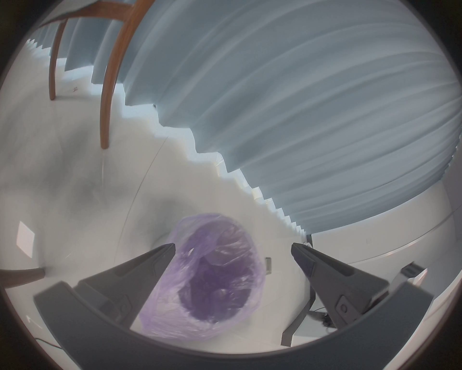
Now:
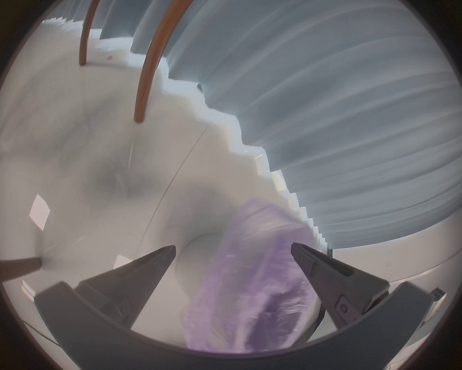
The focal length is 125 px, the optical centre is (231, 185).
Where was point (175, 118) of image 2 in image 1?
[134, 139]
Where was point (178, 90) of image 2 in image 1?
[136, 112]
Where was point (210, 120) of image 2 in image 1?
[166, 135]
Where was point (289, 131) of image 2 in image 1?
[238, 135]
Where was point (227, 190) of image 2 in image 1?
[186, 194]
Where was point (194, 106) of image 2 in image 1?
[151, 125]
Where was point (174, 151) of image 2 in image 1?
[136, 169]
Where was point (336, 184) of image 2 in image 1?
[292, 175]
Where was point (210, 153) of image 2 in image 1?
[168, 165]
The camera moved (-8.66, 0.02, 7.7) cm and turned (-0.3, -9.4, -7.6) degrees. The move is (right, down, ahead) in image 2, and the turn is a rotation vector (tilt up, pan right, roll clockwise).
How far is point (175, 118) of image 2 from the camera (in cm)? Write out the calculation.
Match in image 1: (134, 139)
Lens distortion: too large to triangulate
Estimated depth ≈ 34.1 cm
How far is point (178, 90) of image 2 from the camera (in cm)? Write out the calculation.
Match in image 1: (136, 112)
Lens distortion: too large to triangulate
Estimated depth ≈ 36.7 cm
